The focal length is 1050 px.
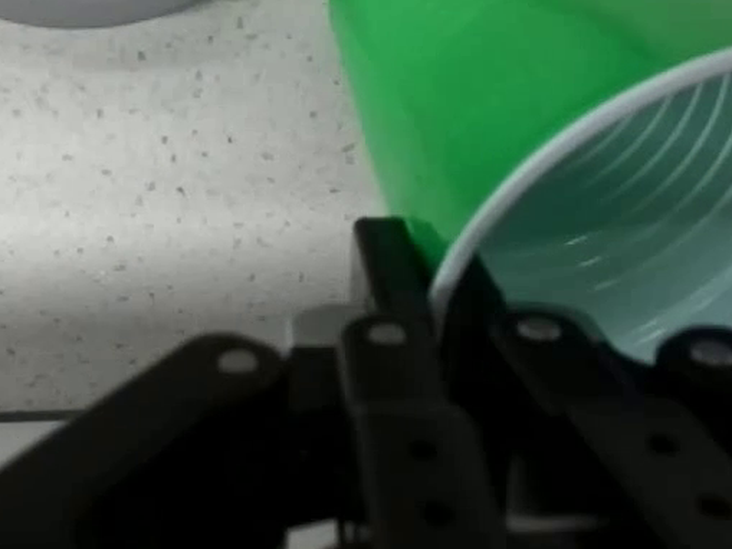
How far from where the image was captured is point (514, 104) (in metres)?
0.146

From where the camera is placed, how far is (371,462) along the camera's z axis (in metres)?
0.098

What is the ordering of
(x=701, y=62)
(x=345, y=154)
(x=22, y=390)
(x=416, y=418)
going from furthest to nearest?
(x=22, y=390) → (x=345, y=154) → (x=701, y=62) → (x=416, y=418)

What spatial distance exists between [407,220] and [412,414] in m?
0.062

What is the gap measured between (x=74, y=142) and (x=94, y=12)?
0.057 meters

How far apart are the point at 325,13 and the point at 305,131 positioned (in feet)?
0.126

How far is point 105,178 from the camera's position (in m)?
0.299

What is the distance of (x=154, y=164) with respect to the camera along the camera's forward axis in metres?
0.297

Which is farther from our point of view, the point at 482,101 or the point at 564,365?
the point at 482,101

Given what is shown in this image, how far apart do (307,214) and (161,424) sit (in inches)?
8.43

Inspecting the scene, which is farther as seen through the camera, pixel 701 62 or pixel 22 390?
pixel 22 390

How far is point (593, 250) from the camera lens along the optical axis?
0.218 metres

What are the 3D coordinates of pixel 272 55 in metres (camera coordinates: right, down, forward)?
(-0.025, -0.059, 0.277)

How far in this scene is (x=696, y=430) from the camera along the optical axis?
10.6 cm

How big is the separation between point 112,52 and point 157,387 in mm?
176

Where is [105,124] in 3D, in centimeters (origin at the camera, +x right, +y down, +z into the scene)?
(-7.3, -4.2, 28.5)

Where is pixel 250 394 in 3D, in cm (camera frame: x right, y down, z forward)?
(-1.3, 1.3, 11.5)

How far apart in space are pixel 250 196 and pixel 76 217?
53 millimetres

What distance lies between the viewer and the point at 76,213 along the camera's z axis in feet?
1.003

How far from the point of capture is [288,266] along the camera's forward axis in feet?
1.090

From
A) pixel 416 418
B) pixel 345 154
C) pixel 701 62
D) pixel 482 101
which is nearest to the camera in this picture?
pixel 416 418

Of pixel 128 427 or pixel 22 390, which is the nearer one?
pixel 128 427

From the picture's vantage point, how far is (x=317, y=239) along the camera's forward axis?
32.6 centimetres
